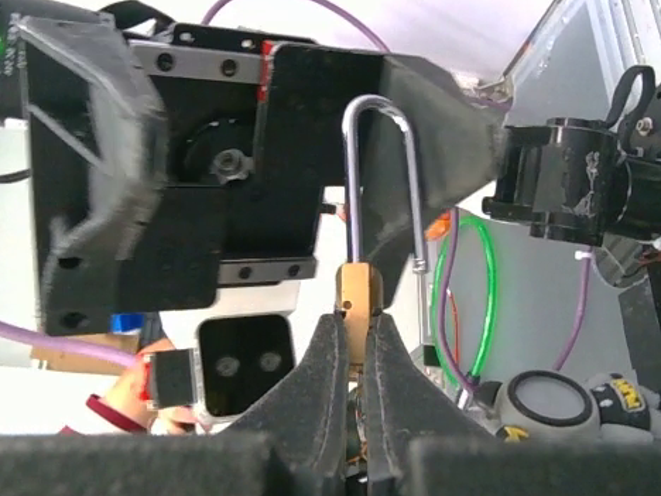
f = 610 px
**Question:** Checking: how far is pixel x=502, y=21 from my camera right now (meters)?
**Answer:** 0.709 meters

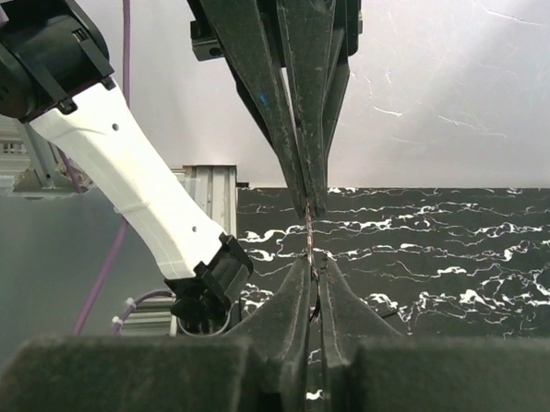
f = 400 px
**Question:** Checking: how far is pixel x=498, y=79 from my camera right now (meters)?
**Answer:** 0.659 meters

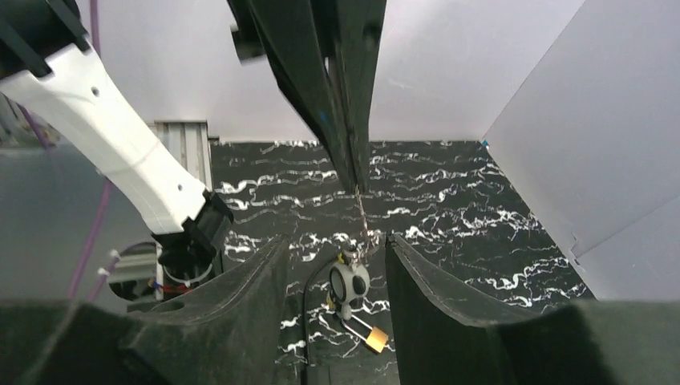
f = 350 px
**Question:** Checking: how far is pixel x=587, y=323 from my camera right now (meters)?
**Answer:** 0.034 meters

